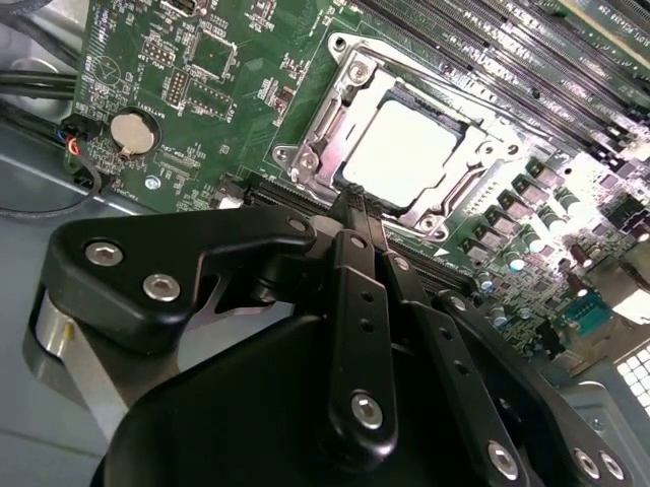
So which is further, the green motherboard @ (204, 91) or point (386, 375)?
the green motherboard @ (204, 91)
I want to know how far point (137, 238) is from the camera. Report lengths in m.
0.080 meters
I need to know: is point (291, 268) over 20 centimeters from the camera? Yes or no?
no
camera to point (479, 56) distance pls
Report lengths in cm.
16.4 centimeters
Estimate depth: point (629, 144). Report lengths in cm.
17.2 centimeters
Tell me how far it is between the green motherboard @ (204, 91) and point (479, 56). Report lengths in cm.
11.9 centimeters
